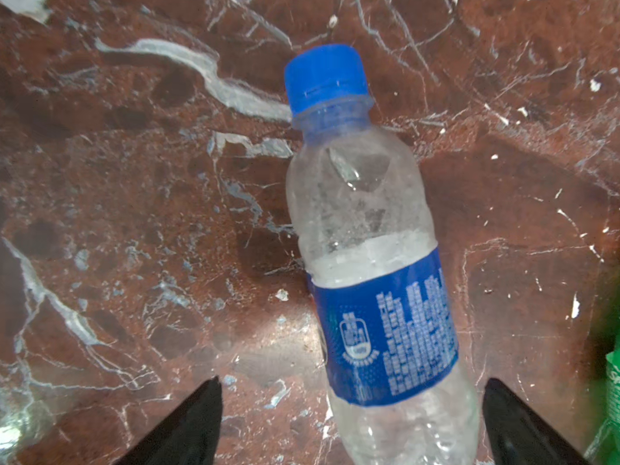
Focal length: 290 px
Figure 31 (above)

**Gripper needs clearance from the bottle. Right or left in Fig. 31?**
left

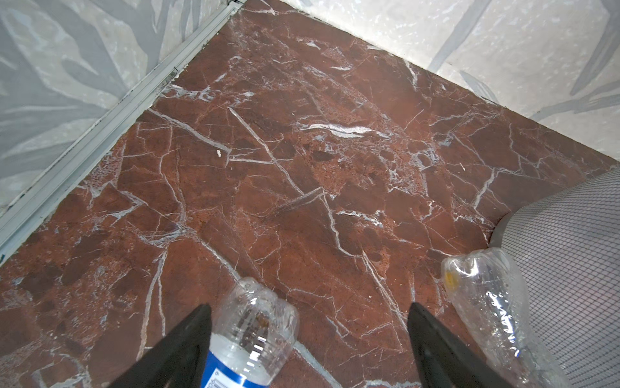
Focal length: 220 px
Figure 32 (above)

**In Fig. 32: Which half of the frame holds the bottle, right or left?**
right

